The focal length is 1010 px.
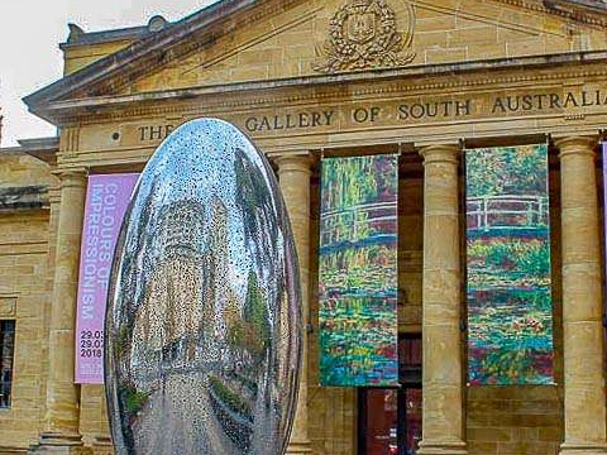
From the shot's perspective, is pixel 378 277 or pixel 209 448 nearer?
pixel 209 448

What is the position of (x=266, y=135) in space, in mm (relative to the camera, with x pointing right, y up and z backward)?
(-747, 1834, -20366)

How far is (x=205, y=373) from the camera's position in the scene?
8.38 metres

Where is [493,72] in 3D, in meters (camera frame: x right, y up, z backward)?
(3.52, 2.87, -18.87)

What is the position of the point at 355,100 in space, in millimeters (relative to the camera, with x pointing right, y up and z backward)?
(1024, 2478, -19870)

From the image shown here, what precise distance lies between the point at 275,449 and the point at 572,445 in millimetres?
10062

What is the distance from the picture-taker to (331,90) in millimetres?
19908

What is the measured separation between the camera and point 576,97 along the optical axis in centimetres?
1869

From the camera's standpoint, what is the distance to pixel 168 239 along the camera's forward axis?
348 inches

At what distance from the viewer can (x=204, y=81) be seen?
21201 millimetres

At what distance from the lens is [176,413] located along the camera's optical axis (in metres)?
8.35

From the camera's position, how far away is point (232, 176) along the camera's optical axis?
29.6 feet

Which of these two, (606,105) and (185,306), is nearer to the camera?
(185,306)

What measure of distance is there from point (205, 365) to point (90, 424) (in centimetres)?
1596

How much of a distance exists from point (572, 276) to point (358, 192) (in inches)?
166

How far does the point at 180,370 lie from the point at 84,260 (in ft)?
41.8

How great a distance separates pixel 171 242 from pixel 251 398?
153 cm

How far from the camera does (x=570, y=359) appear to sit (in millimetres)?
17670

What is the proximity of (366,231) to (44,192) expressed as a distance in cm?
1064

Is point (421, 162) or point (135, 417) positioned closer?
point (135, 417)

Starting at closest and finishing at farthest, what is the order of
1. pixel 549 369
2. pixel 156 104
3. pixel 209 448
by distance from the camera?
pixel 209 448 < pixel 549 369 < pixel 156 104

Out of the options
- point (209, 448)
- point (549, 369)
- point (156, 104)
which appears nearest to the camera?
point (209, 448)

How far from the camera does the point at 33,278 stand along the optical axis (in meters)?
25.7
